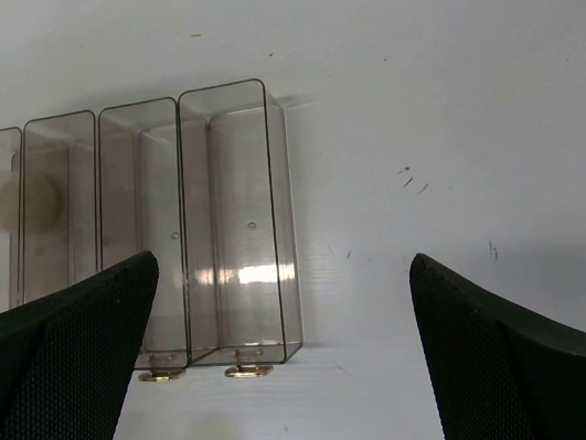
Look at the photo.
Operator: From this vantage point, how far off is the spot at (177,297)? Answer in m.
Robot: About 0.417 metres from the camera.
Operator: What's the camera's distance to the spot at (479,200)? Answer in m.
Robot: Roughly 0.359 metres.
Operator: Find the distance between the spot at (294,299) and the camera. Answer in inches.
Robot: That's 15.3 inches.
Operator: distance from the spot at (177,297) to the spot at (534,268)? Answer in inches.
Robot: approx 12.4 inches
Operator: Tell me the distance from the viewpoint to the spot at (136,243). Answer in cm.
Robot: 43.2 centimetres from the camera.
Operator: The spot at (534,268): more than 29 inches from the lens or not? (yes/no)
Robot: no
